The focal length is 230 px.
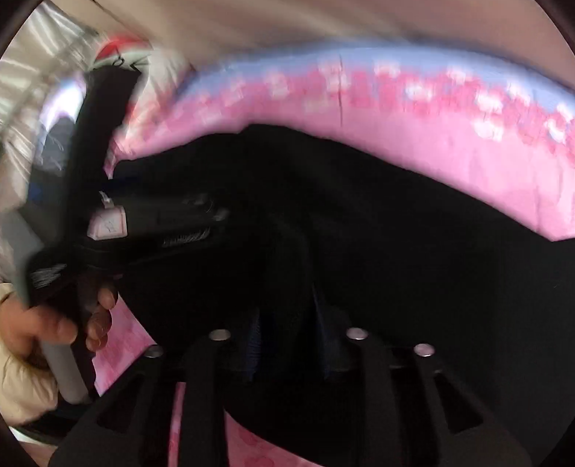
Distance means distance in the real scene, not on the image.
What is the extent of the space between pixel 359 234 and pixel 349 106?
0.184 meters

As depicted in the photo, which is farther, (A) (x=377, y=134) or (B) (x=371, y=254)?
(A) (x=377, y=134)

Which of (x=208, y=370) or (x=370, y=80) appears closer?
(x=208, y=370)

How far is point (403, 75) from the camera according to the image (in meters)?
0.221

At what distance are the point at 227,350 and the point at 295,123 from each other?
10.10 inches

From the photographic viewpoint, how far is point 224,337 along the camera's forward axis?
81 mm

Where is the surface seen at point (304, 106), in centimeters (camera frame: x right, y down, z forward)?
(2.2, -16.6, 26.4)

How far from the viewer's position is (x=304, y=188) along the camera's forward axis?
6.42 inches

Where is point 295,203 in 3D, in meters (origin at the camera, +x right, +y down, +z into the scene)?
(0.006, -0.022, 0.162)

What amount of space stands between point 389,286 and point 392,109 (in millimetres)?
198

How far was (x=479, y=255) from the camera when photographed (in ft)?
0.335

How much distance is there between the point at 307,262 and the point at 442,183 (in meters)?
0.122

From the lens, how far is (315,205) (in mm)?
156

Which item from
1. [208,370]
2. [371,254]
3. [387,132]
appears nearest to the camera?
[208,370]

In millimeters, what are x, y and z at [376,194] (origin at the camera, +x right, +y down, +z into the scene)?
(60, -27, 143)

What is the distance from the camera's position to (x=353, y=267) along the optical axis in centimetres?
12.9

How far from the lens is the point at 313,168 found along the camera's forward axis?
0.165 m

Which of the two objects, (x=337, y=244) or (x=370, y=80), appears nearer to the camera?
(x=337, y=244)

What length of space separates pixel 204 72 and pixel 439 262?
58.2 cm

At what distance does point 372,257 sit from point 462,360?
8.5cm

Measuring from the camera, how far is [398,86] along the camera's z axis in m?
0.217

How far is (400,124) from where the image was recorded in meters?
0.189

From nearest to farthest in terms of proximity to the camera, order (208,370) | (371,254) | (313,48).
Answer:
(208,370)
(371,254)
(313,48)
